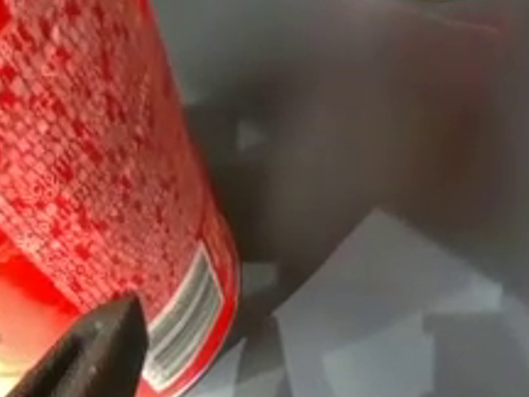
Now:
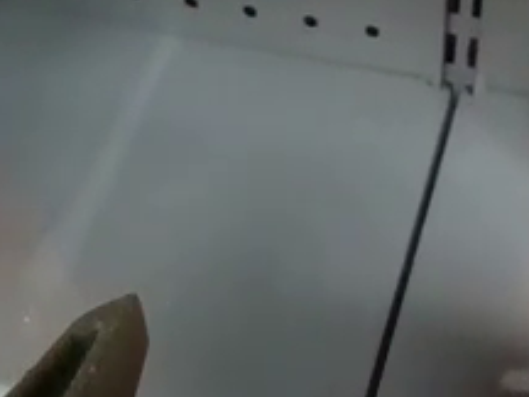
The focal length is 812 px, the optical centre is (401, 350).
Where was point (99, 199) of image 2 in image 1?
out of view
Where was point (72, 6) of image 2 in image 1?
out of view
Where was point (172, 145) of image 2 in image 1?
out of view
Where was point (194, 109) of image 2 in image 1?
out of view
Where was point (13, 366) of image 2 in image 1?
out of view
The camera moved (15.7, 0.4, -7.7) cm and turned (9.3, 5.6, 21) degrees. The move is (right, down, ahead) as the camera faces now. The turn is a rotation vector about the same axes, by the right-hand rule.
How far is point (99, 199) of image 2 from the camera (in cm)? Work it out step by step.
Same point in image 1: out of view, so can't triangulate
Depth: about 31.6 cm
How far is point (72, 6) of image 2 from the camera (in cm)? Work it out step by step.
Same point in image 1: out of view, so can't triangulate
Depth: about 35.0 cm
